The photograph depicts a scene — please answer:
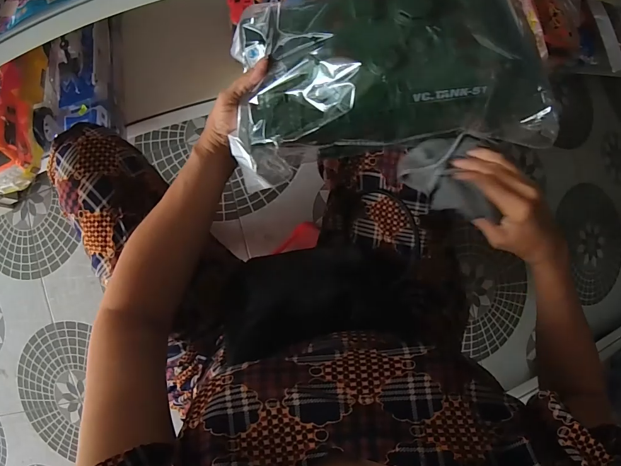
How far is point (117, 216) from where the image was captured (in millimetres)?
370

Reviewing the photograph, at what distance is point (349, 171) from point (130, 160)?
258 millimetres

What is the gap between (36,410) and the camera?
0.696 metres

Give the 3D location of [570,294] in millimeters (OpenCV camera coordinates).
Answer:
(267, 58, 331)

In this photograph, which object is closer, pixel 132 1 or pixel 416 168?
pixel 416 168

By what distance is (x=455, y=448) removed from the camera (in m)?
0.195

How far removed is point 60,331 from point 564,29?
50.40 inches

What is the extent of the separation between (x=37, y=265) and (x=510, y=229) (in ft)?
2.981

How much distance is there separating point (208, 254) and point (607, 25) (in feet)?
3.290

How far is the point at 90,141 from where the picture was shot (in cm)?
36.9

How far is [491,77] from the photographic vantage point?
292 millimetres

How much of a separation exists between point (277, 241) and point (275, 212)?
64 millimetres

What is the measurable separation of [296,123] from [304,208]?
493 millimetres

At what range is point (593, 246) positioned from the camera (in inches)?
38.03

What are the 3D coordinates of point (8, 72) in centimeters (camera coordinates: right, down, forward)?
(-49.4, -27.4, 45.3)

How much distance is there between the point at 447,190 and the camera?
348 millimetres

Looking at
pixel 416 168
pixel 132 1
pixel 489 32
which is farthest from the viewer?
pixel 132 1

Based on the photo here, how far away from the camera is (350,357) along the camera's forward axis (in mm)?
269

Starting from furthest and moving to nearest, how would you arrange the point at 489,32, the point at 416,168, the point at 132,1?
the point at 132,1
the point at 416,168
the point at 489,32

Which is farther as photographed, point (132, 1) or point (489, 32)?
point (132, 1)

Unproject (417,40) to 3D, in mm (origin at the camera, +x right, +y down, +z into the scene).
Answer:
(90, -168, 297)

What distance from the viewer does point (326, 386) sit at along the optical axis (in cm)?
24.9
